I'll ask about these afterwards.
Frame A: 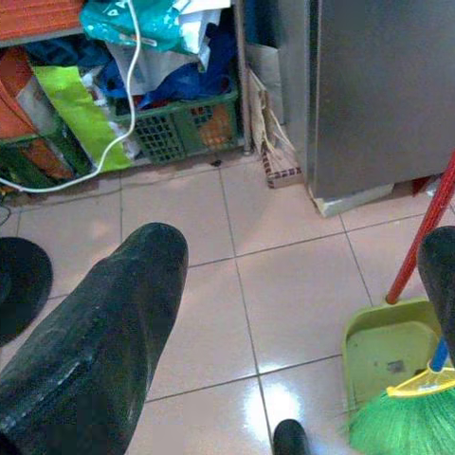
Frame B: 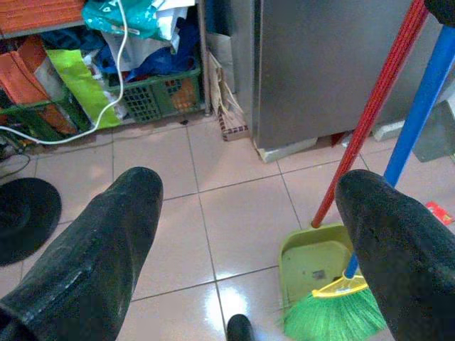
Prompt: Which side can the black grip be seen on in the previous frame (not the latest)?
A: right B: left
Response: B: left

